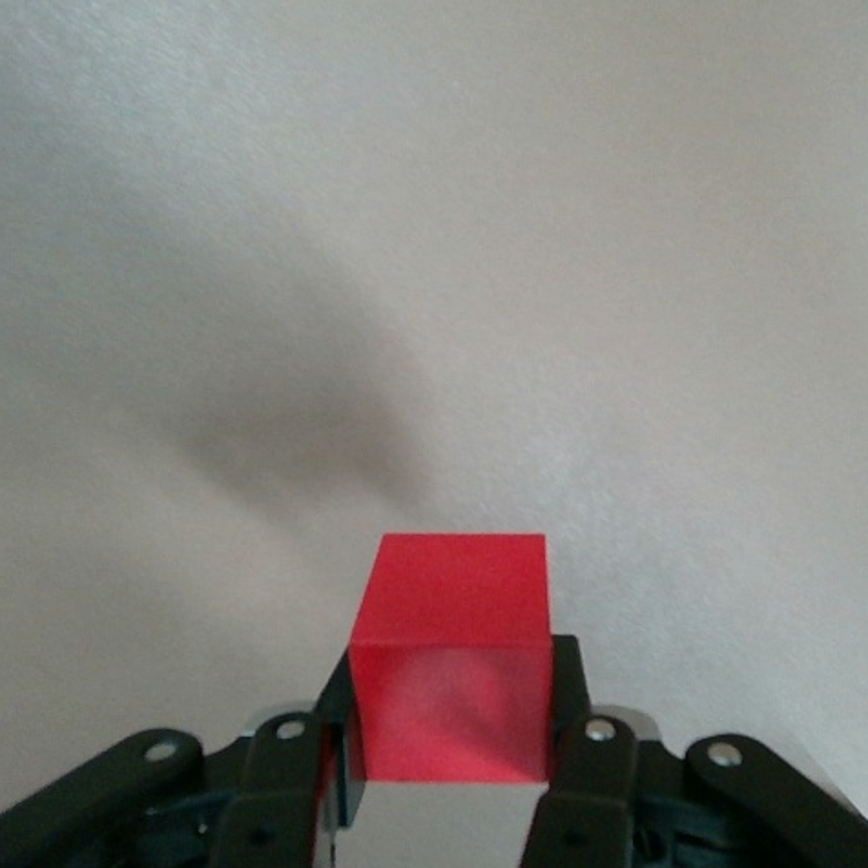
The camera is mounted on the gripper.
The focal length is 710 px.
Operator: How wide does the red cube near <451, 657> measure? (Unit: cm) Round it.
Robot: 4 centimeters
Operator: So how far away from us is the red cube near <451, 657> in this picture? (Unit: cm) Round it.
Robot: 12 centimeters
